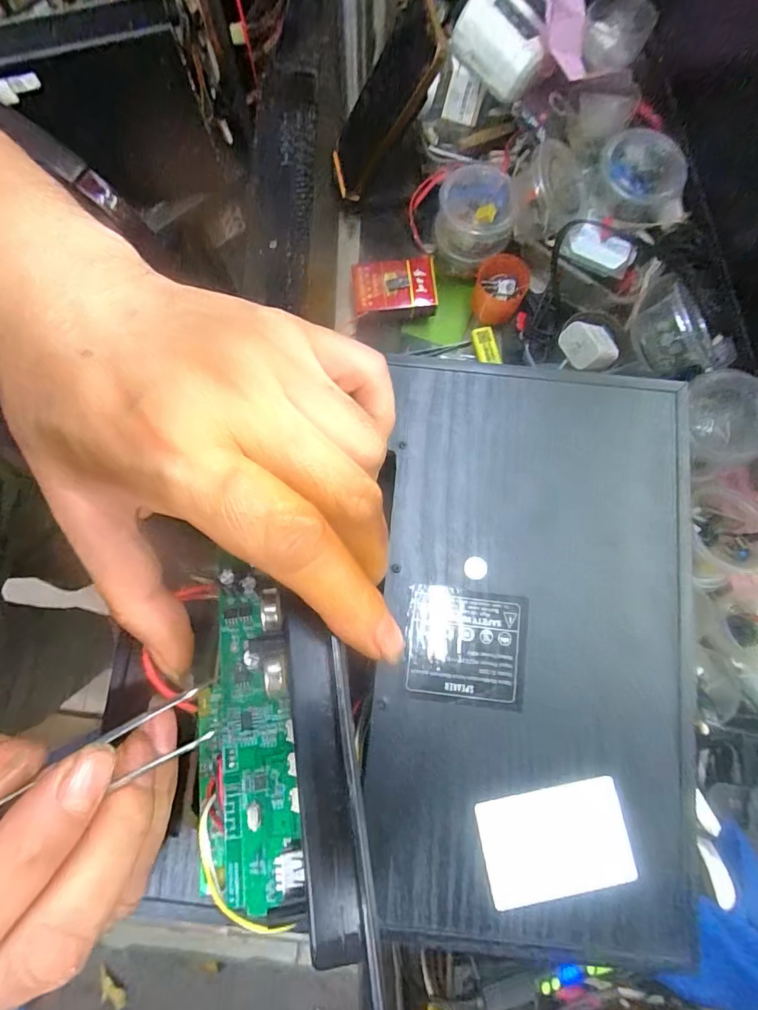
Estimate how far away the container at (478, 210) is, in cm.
48.4
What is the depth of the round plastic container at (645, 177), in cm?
45.0
